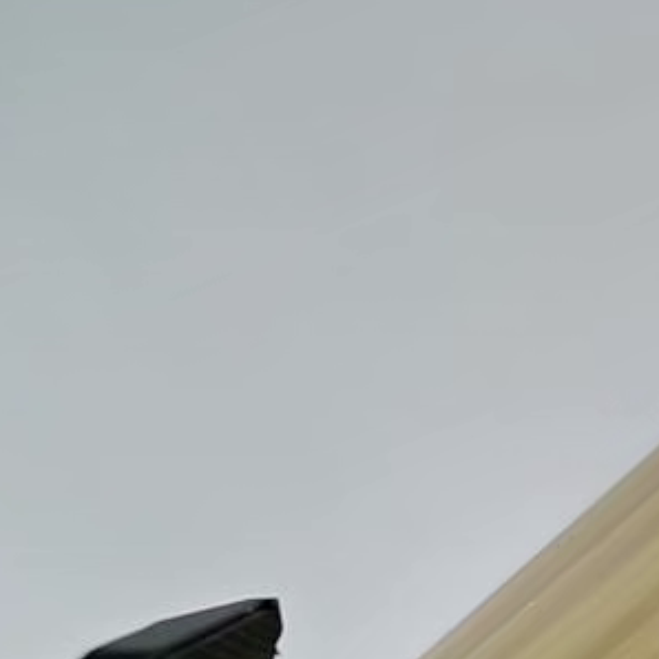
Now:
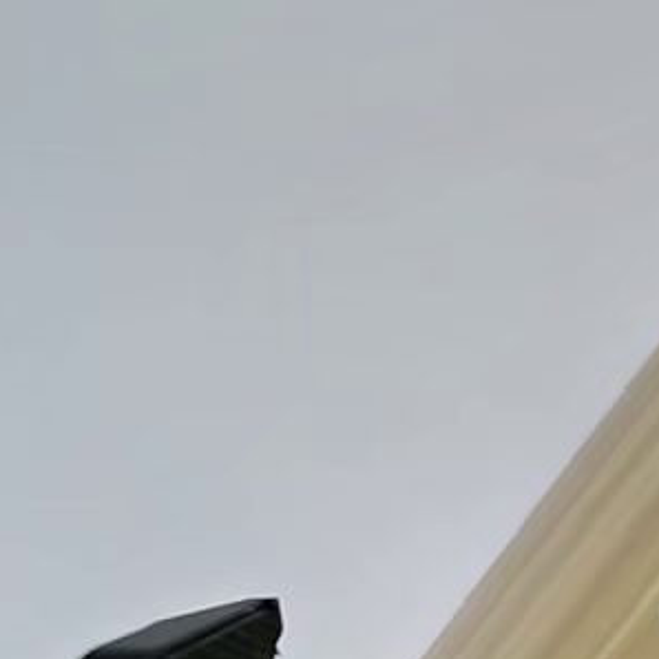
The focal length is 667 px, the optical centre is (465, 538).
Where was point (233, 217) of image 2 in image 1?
[357, 164]
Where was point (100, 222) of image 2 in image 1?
[227, 150]
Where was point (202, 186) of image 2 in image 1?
[331, 128]
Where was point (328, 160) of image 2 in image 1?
[462, 117]
